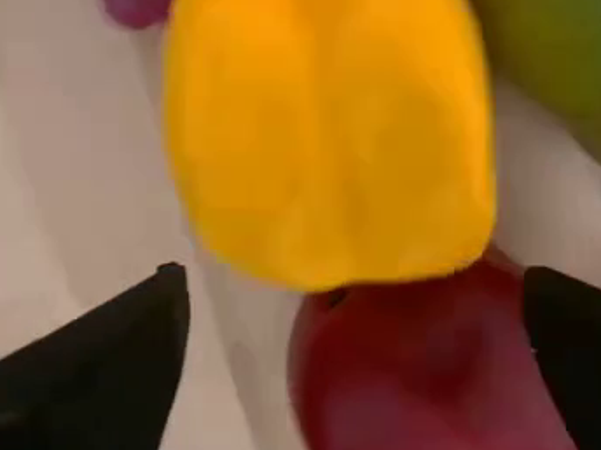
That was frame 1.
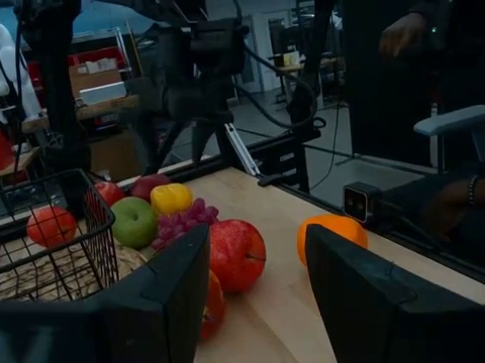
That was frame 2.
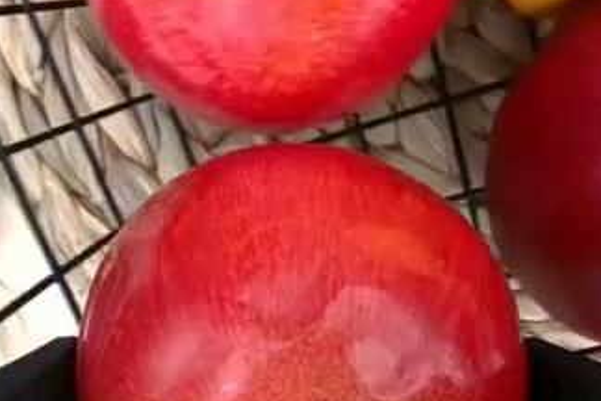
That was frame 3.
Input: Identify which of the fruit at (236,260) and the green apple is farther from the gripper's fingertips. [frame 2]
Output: green apple
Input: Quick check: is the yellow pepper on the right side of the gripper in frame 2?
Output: Nope.
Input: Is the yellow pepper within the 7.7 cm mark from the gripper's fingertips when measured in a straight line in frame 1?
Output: Yep.
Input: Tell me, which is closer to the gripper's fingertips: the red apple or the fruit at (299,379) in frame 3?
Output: fruit
